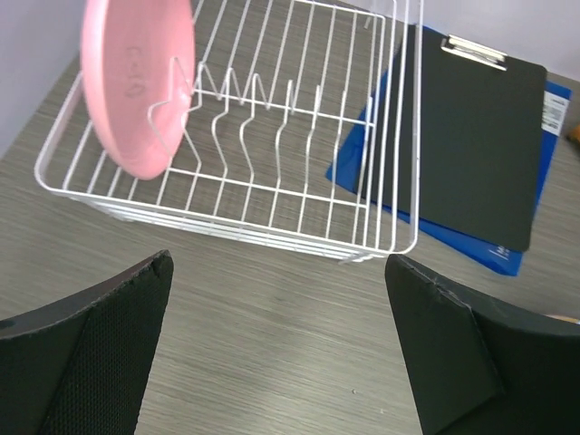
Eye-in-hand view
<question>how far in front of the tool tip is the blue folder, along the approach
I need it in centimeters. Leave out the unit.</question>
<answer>13.5</answer>
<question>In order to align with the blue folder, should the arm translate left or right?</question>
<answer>right</answer>
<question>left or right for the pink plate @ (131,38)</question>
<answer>left</answer>
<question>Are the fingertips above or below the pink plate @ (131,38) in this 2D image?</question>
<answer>below</answer>
